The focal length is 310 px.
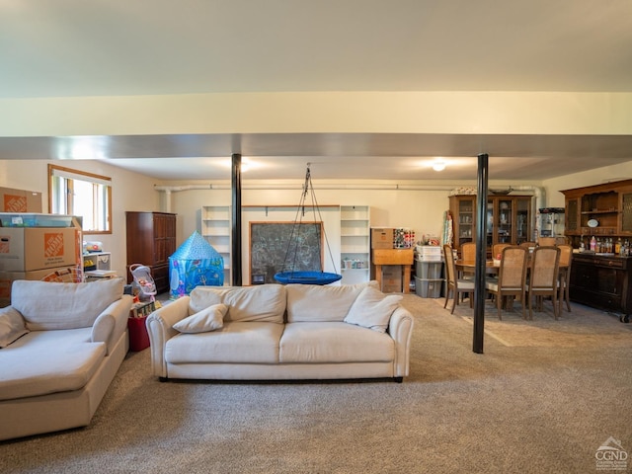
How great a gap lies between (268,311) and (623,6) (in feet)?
10.3

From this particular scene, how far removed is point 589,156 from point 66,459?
531cm

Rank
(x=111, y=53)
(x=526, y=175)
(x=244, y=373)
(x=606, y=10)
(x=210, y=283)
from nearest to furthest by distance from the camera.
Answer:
(x=606, y=10) < (x=111, y=53) < (x=244, y=373) < (x=210, y=283) < (x=526, y=175)

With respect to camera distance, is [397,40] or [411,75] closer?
[397,40]

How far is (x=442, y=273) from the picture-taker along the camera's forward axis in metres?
6.21

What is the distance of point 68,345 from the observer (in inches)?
94.1

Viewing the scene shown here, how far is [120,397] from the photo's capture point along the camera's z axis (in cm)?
240

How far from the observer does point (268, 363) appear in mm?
2570

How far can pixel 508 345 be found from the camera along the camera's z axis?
11.6 feet

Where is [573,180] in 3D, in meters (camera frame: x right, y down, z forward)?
(4.99, -1.10, 6.05)

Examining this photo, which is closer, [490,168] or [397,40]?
[397,40]

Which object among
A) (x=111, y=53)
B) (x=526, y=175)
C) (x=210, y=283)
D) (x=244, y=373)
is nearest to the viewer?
(x=111, y=53)

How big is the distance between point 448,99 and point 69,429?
3.70 metres

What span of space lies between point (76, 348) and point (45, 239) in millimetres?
1746

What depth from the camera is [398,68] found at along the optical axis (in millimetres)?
2248

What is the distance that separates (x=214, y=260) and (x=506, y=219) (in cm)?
605

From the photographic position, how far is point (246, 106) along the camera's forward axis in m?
2.68

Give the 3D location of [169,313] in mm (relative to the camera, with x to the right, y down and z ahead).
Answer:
(-1278, 667, 2715)

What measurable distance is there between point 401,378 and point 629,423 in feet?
4.95

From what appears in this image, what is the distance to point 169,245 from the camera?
650 cm

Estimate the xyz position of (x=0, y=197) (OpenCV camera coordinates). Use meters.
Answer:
(-3.54, -0.45, 3.50)

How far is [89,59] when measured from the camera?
2133mm

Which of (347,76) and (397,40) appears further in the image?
(347,76)
